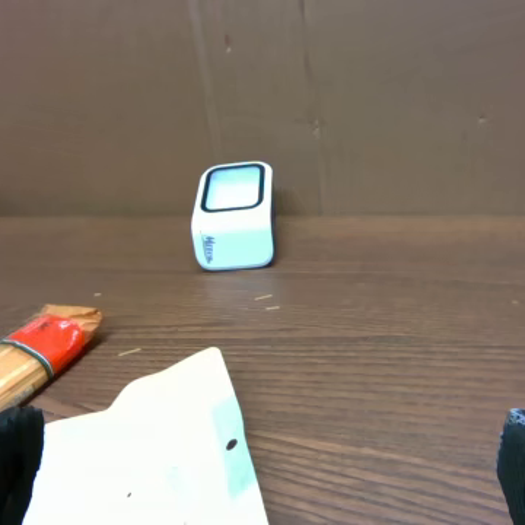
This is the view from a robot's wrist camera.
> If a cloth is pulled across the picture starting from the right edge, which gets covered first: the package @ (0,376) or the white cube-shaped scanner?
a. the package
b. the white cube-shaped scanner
b
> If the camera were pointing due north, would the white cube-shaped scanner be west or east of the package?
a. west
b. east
b
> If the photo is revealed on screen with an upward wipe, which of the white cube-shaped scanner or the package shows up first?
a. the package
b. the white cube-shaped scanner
a
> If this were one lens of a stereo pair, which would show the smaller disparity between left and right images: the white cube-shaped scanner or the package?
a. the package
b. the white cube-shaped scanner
b
